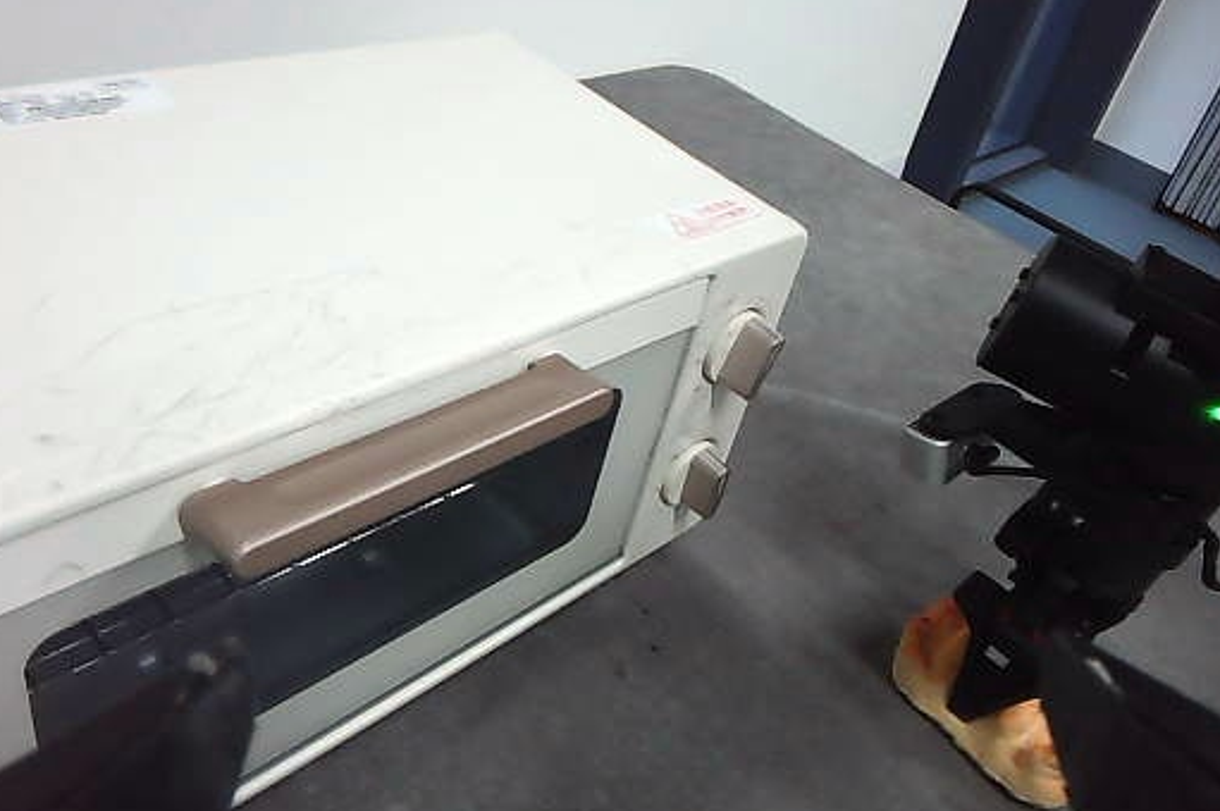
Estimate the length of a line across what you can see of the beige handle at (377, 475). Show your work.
Real span ≈ 13.2 cm
Edges: (205, 542), (608, 388)
Span in the image = √((608 − 205)² + (542 − 388)²) = 431 px
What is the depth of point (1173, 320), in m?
0.388
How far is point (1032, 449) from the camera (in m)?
0.442
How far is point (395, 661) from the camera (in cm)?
42.0
